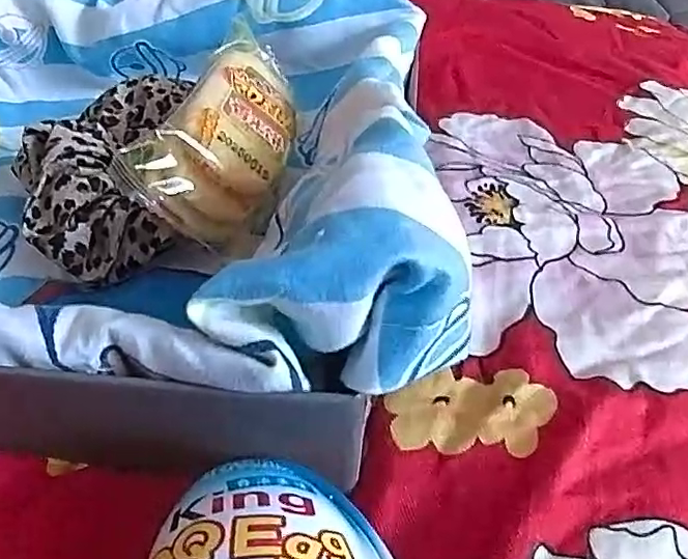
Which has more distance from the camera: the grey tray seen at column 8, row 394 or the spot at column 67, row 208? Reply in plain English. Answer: Probably the spot at column 67, row 208.
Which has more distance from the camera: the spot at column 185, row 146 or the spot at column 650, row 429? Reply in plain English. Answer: Probably the spot at column 185, row 146.
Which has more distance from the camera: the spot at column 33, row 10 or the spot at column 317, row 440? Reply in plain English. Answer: Probably the spot at column 33, row 10.
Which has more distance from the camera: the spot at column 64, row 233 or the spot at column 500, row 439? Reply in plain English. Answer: Probably the spot at column 64, row 233.
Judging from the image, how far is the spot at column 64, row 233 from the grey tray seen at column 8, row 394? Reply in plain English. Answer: Around 60 mm.
